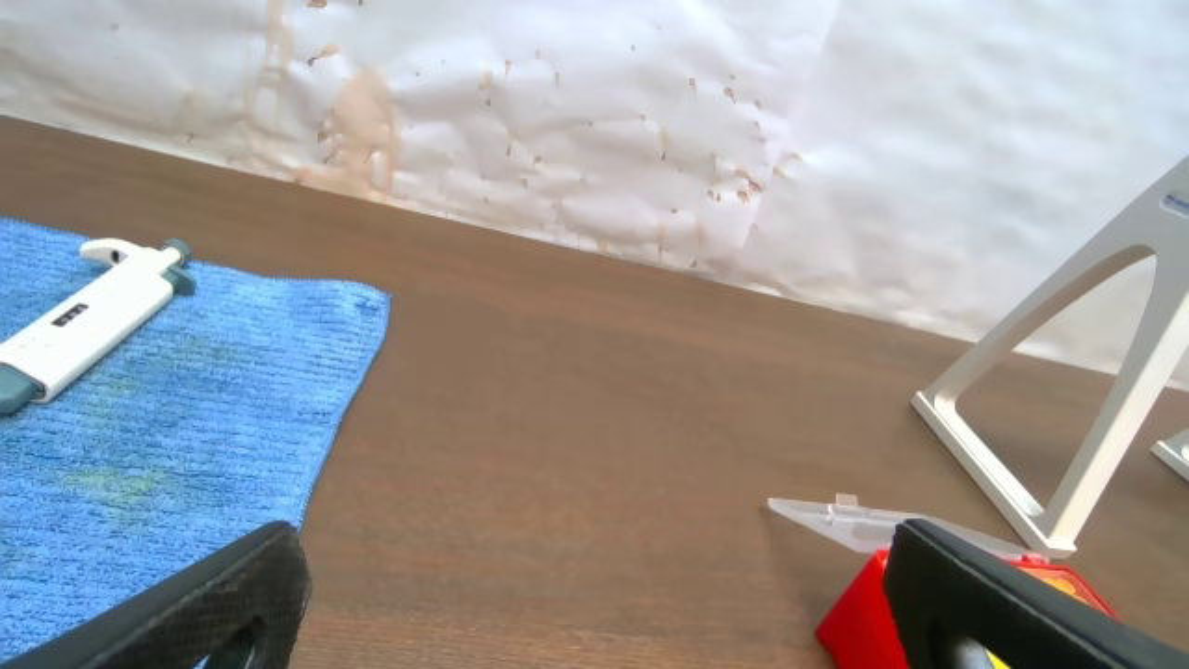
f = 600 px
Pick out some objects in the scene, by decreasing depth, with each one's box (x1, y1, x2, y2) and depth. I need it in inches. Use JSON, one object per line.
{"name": "white plastic stand", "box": [912, 160, 1189, 558], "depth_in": 14.6}
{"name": "blue towel", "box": [0, 217, 390, 662], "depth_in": 12.0}
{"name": "white pipette", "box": [0, 238, 195, 416], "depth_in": 11.2}
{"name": "red plastic box", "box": [816, 550, 1118, 669], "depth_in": 10.9}

